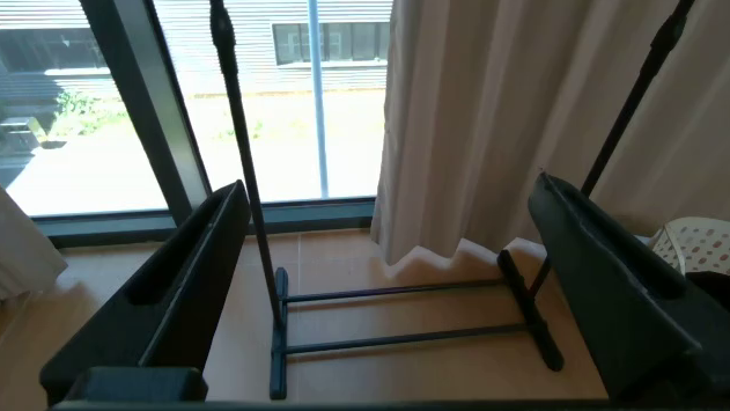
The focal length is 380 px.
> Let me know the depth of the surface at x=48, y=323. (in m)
approximately 1.113 m
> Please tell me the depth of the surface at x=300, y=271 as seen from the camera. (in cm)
approximately 127.2 cm
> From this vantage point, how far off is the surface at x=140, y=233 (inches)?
approximately 51.8 in
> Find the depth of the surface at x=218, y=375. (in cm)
approximately 100.3 cm
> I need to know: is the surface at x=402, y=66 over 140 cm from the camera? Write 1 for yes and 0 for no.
0
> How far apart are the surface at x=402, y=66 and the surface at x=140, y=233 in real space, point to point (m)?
approximately 1.075 m
